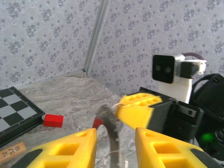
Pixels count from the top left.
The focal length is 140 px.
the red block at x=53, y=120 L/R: Left
